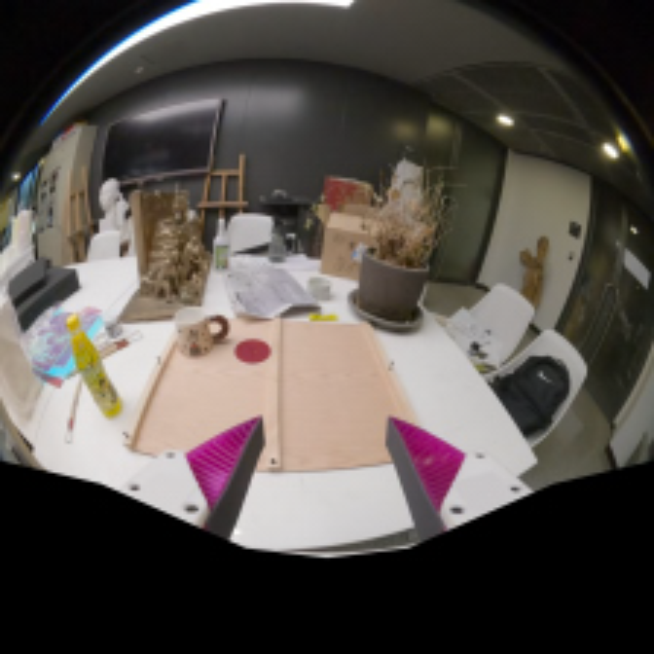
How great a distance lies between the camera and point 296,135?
2.036 metres

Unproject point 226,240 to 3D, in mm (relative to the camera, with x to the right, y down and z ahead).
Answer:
(-412, -347, 944)

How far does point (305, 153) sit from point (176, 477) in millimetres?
2777

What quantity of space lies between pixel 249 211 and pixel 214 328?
6.982ft

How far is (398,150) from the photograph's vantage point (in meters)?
2.306

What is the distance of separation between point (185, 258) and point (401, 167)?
7.234ft

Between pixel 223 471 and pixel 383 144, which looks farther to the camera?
pixel 383 144

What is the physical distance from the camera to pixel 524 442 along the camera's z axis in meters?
0.434

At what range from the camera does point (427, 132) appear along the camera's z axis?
7.277 feet

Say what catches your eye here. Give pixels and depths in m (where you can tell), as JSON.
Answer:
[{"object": "white table", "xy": [483, 395], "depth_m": 0.578}, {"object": "wooden rack", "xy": [220, 205], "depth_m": 2.196}, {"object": "yellow-green bottle", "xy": [97, 366]}, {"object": "flat red disc", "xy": [252, 351], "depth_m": 0.612}]

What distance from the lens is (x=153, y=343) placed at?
57.0cm

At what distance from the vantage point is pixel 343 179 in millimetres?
2059

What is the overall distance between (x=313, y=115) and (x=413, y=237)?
2.262m

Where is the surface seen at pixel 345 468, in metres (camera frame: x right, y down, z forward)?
(0.032, 0.244, 0.389)

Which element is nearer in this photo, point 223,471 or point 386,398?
point 223,471

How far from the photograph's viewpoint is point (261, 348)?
0.626m

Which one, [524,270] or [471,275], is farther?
[471,275]

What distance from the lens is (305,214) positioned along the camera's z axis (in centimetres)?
226.5
